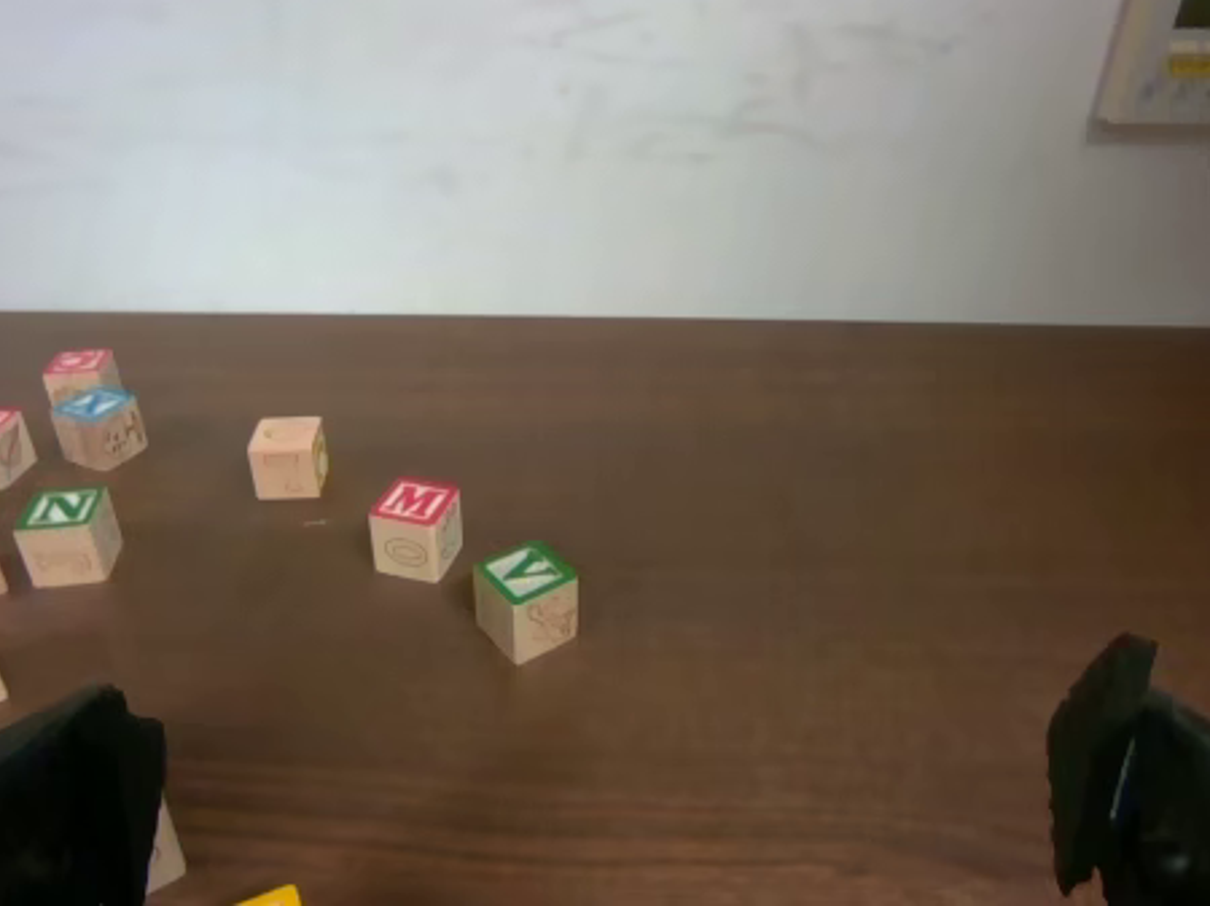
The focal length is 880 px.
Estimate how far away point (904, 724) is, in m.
0.309
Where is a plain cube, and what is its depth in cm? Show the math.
Location: (286, 447)
Edges: (287, 418), (287, 498)
Apparent size = 498 - 418 = 80 px
Actual size ≈ 3.9 cm
Depth = focal length × actual size / apparent size = 880 × 3.9 / 80 = 42.9 cm
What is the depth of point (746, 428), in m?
0.489
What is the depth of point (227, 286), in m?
0.617
